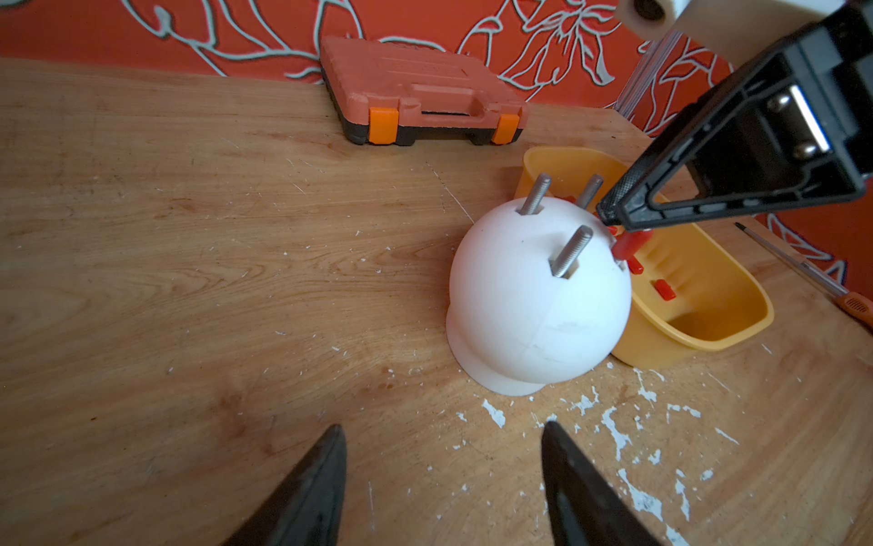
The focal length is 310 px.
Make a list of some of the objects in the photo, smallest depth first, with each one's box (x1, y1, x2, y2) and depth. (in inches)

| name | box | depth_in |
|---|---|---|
| metal pin | [767, 93, 791, 112] | 5.4 |
| metal pin | [552, 225, 593, 277] | 5.7 |
| white ball | [447, 197, 632, 395] | 6.4 |
| metal pin | [518, 173, 552, 215] | 6.5 |
| red tool case | [321, 37, 528, 146] | 14.0 |

